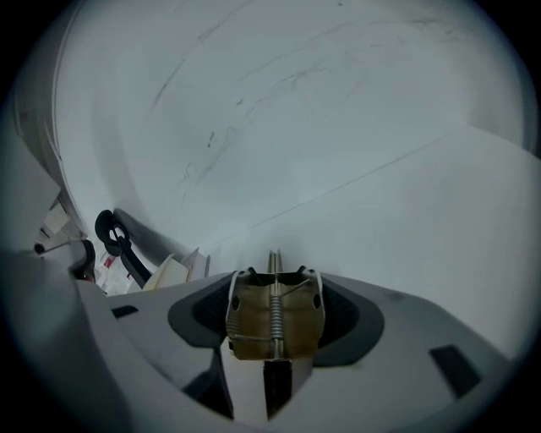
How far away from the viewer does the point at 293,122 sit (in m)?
0.14

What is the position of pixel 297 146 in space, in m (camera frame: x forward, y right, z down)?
(0.156, 0.035, -0.087)

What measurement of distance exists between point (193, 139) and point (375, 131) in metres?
0.26

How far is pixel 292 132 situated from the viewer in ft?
0.48

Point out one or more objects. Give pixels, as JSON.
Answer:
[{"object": "brass-coloured spring clip", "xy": [275, 317]}]

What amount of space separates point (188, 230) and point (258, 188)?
0.25 meters

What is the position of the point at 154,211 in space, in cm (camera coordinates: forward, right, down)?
(29.2, -33.8, -0.2)

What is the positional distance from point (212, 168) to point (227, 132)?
0.07 meters

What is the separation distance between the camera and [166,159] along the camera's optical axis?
0.622 ft

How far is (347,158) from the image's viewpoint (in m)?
0.15

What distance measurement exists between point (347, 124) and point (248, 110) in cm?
12.6

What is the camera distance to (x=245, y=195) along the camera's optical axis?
21.7 cm

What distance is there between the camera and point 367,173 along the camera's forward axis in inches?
6.34

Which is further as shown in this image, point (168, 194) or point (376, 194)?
point (168, 194)

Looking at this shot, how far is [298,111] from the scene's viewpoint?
0.13 metres

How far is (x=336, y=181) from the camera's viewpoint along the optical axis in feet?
0.58

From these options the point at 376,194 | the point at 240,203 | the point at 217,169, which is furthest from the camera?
the point at 240,203

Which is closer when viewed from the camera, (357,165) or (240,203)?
(357,165)
